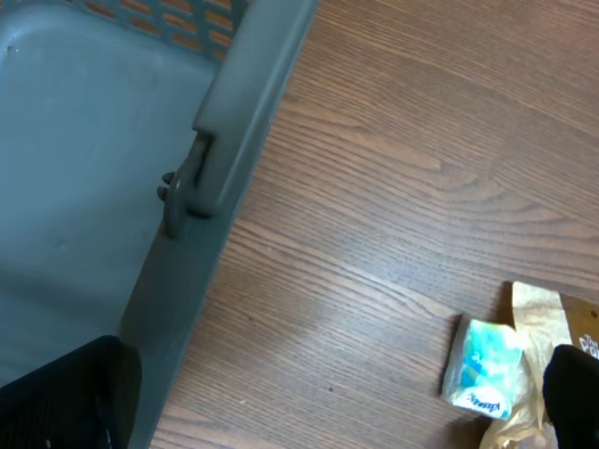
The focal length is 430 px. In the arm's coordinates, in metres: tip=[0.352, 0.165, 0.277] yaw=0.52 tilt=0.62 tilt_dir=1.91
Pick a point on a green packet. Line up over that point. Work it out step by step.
Green packet: at (482, 373)
Where the gripper would land: (294, 301)
Offset right in the picture ≈ 0.152 m
Offset up in the picture ≈ -0.056 m
Picture right, in the arm's axes = (cos(yaw), sin(yaw)) = (cos(0.52), sin(0.52)) = (0.868, 0.497)
Picture up, in the arm's axes = (-sin(yaw), cos(yaw)) = (-0.497, 0.868)
Move = offset right * picture right + offset up * picture up = 0.152 * (0.868, 0.497) + (-0.056) * (-0.497, 0.868) = (0.160, 0.027) m
New position = tip + move = (0.352, 0.165) + (0.160, 0.027) = (0.512, 0.192) m
Distance to move = sqrt(0.160^2 + 0.027^2) = 0.162 m
Lined up before the move (within 0.02 m)? 0.162 >= 0.02, so no
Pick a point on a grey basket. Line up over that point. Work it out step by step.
Grey basket: at (75, 63)
Where the gripper would land: (294, 301)
Offset right in the picture ≈ -0.199 m
Offset up in the picture ≈ 0.205 m
Picture right, in the arm's axes = (cos(yaw), sin(yaw)) = (cos(0.52), sin(0.52)) = (0.868, 0.497)
Picture up, in the arm's axes = (-sin(yaw), cos(yaw)) = (-0.497, 0.868)
Move = offset right * picture right + offset up * picture up = -0.199 * (0.868, 0.497) + 0.205 * (-0.497, 0.868) = (-0.275, 0.079) m
New position = tip + move = (0.352, 0.165) + (-0.275, 0.079) = (0.077, 0.244) m
Distance to move = sqrt((-0.275)^2 + 0.079^2) = 0.286 m
Lined up before the move (within 0.02 m)? 0.286 >= 0.02, so no
